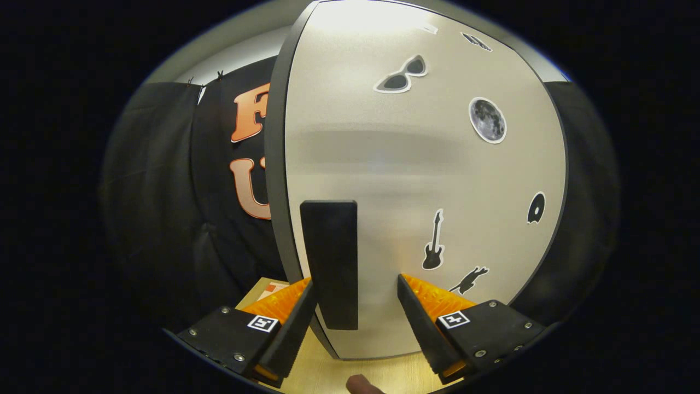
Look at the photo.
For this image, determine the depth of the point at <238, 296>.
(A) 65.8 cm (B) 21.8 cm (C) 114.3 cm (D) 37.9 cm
(A) 65.8 cm
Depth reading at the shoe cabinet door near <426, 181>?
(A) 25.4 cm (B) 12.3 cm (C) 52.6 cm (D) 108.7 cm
(B) 12.3 cm
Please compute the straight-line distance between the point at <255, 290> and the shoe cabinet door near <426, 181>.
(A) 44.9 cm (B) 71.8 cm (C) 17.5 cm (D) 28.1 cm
(B) 71.8 cm
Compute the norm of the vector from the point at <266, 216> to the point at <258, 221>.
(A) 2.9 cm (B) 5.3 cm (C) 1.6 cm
(B) 5.3 cm
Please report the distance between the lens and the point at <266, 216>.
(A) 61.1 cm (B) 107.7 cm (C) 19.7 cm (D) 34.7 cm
(A) 61.1 cm
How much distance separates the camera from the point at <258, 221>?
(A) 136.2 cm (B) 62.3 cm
(B) 62.3 cm
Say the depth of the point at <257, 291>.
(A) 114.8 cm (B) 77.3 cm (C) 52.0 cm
(C) 52.0 cm
